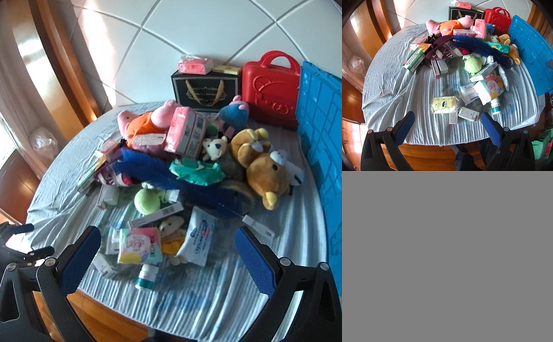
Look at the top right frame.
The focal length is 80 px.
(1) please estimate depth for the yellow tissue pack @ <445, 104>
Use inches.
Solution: 9.5in
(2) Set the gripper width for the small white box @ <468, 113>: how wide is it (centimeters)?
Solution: 3.5cm
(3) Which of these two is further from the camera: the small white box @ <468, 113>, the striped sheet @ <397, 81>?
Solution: the striped sheet
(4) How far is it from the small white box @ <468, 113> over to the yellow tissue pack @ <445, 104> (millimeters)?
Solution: 79mm
